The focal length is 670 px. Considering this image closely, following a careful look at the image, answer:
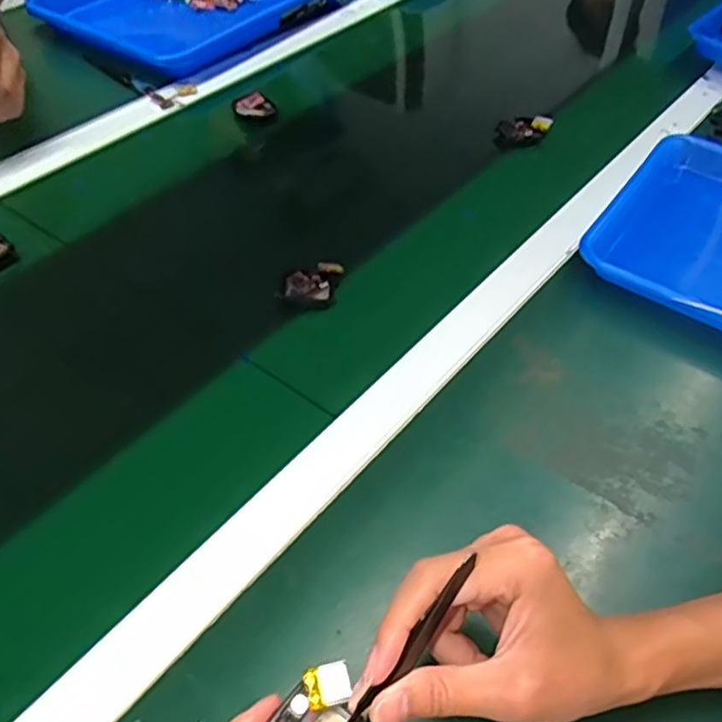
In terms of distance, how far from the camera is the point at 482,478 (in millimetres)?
437

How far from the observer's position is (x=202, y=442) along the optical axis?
0.483 m

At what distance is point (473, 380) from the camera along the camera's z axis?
485 millimetres

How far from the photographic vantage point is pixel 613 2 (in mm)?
1669

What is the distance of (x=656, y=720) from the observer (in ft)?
1.091

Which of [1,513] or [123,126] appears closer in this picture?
[123,126]

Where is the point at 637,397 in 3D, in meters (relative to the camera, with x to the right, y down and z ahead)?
(0.209, 0.028, 0.486)

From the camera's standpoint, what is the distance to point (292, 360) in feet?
1.724

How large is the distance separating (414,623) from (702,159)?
592 mm

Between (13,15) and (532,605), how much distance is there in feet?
3.334

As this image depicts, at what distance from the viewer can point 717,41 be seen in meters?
0.799

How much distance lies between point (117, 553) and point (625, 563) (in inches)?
12.51

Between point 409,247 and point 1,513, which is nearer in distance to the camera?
point 409,247

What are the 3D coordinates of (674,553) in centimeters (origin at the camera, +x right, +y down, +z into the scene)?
(19.9, 12.3, 39.8)

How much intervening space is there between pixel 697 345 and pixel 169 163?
0.563 metres

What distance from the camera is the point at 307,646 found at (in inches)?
14.47

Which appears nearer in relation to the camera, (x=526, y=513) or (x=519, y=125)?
(x=526, y=513)

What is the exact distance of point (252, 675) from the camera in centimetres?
35.9

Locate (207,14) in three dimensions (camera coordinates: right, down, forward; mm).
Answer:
(-180, -416, 902)

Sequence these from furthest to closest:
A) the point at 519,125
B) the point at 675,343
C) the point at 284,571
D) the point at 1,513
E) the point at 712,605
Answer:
the point at 1,513 > the point at 519,125 > the point at 675,343 > the point at 284,571 > the point at 712,605

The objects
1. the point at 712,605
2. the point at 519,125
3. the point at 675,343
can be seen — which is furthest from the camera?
the point at 519,125

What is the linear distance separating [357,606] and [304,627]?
0.105ft

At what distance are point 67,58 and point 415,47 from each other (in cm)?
175.6
